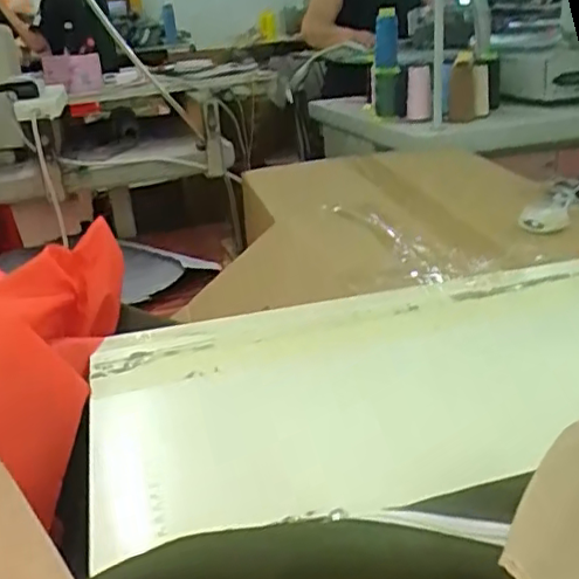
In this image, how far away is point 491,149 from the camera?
1.28m

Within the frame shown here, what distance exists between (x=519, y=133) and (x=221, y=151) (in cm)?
59.8

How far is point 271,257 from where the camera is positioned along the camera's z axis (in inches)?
35.66

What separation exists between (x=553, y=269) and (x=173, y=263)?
655 mm

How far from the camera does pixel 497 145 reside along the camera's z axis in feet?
4.21

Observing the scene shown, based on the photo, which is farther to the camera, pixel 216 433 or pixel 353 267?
pixel 353 267

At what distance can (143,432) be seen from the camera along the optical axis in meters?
0.50

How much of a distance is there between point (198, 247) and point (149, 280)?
29.6 centimetres

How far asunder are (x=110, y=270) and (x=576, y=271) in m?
0.45

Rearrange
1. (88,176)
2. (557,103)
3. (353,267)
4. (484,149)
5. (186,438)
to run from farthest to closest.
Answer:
(557,103)
(484,149)
(88,176)
(353,267)
(186,438)

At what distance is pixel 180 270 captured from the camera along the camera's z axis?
1.11 metres

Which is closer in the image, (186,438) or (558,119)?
(186,438)

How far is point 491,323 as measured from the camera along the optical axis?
597 millimetres

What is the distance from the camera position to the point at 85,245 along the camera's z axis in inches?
26.62

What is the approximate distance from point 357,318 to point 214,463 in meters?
0.17

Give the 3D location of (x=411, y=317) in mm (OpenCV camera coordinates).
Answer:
(105, 24, 580)

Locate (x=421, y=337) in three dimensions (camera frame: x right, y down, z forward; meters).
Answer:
(0.113, 0.041, 0.574)

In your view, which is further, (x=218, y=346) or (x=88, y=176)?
(x=88, y=176)

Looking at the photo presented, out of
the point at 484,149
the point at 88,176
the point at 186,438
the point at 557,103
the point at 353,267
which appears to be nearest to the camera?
the point at 186,438

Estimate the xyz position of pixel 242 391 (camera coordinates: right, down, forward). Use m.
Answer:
(-0.037, 0.080, 0.528)

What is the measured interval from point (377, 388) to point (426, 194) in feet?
1.50

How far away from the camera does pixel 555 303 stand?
0.62 metres

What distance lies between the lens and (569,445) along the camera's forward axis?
9.29 inches
